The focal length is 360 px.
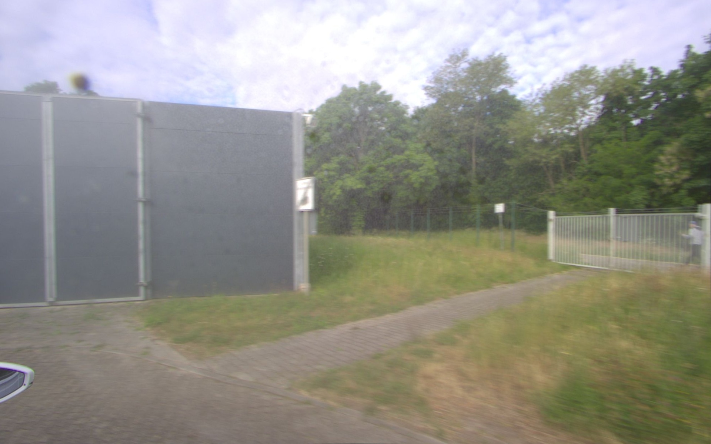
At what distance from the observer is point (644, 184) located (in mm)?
22596

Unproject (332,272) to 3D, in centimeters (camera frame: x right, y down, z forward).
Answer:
(-62, 113, 968)

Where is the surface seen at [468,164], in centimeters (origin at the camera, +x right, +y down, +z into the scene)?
(1309, -715, 4223)

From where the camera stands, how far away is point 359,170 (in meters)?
31.7

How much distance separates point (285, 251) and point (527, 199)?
3317cm

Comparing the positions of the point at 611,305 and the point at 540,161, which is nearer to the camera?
the point at 611,305

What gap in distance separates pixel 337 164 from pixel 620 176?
66.8ft

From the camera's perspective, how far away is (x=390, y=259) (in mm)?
9345

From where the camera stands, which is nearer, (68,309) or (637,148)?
(68,309)

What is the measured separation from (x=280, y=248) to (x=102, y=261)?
327 centimetres

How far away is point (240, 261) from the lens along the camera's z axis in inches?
294

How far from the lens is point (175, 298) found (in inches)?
262

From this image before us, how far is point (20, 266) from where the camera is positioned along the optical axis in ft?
21.1

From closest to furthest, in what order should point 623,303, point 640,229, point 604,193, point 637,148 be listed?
point 623,303 → point 640,229 → point 637,148 → point 604,193

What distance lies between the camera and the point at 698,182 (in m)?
18.1

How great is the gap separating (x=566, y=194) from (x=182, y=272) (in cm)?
2767

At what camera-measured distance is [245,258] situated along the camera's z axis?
751 cm

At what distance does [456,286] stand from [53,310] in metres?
7.85

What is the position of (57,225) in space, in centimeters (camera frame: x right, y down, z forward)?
(-542, -6, 661)

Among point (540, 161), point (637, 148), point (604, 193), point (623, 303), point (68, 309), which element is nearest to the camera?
point (623, 303)

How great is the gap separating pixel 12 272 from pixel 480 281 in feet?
31.8

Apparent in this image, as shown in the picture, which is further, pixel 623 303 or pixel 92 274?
pixel 92 274

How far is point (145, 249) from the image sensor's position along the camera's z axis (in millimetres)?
7032
